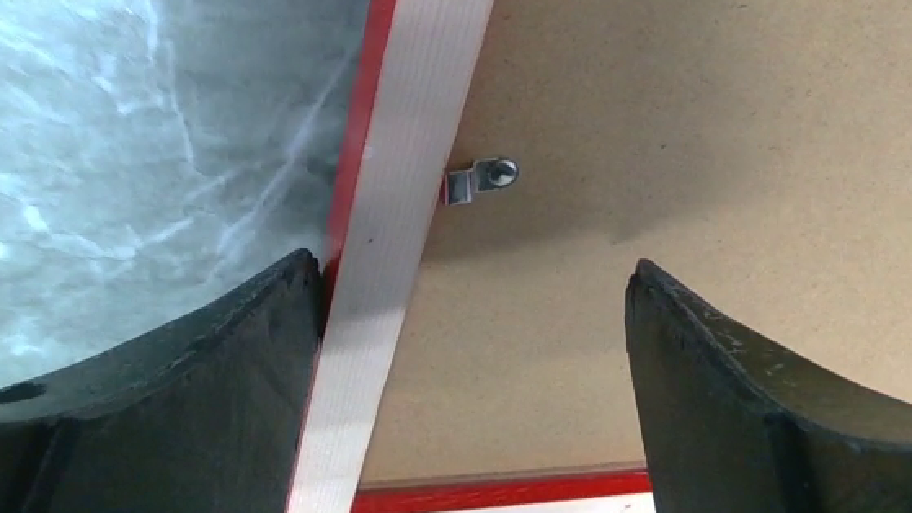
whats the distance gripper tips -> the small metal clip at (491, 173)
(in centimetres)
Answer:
2.1 cm
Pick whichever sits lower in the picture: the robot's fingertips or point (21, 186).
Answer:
the robot's fingertips
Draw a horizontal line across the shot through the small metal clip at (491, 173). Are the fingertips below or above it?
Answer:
below
